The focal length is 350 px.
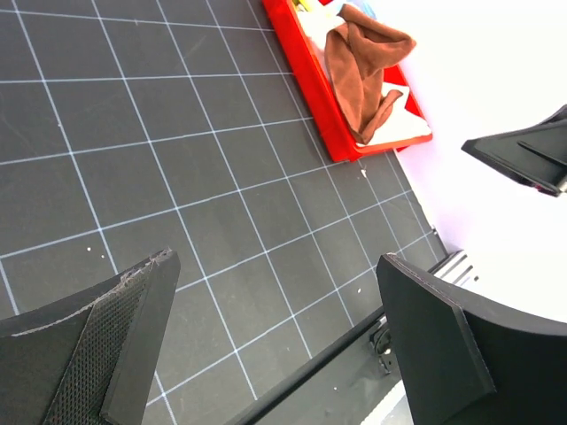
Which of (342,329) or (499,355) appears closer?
(499,355)

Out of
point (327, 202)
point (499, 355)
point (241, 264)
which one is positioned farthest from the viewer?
point (327, 202)

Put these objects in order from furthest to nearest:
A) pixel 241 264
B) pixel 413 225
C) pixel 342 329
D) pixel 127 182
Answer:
pixel 413 225 → pixel 342 329 → pixel 241 264 → pixel 127 182

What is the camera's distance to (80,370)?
0.077 metres

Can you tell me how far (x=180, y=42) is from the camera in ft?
1.970

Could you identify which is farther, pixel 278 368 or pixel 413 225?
pixel 413 225

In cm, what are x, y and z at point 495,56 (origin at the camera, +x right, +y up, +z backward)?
(43.2, 32.4, -70.3)

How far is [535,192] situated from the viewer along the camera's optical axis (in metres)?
0.721

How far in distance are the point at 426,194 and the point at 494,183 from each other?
14.9 centimetres

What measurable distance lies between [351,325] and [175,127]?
1.435ft

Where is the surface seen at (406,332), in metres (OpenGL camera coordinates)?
(0.041, -0.039, -0.115)

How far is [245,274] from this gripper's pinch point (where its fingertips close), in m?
0.385

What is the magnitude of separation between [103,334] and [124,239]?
39.4 cm

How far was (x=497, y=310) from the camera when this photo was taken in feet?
0.260

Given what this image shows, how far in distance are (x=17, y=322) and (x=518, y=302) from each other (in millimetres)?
976

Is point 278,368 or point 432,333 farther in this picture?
point 278,368

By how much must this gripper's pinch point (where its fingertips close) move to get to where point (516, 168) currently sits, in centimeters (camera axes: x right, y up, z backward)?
(22.6, 6.2, -18.0)

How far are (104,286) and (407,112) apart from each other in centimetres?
80.0

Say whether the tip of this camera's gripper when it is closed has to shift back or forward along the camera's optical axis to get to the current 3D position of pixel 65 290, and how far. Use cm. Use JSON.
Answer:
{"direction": "forward", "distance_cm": 24.5}

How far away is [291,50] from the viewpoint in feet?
2.354

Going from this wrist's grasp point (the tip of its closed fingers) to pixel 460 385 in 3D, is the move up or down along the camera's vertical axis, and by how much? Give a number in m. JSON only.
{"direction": "down", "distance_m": 0.022}

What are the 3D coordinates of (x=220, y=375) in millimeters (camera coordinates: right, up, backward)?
(-85, -213, -456)

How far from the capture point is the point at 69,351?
0.242 feet

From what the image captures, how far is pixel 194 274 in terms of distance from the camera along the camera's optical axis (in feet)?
1.580

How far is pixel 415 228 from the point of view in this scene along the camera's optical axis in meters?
0.786

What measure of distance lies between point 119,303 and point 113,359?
1.5 centimetres

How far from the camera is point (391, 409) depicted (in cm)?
58.3
